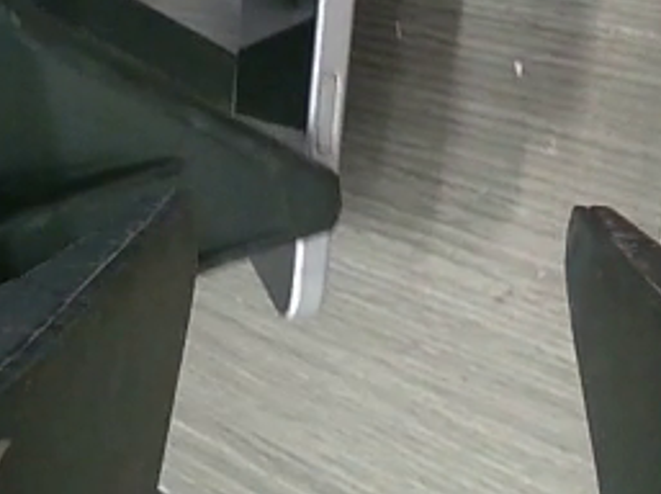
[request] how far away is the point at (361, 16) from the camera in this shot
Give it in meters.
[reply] 0.255 meters
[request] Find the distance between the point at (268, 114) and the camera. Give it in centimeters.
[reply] 23.2 centimeters
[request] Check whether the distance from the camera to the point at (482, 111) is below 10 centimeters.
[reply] no
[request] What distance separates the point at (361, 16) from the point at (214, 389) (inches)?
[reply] 5.3 inches
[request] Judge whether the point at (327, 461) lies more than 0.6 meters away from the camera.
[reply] no
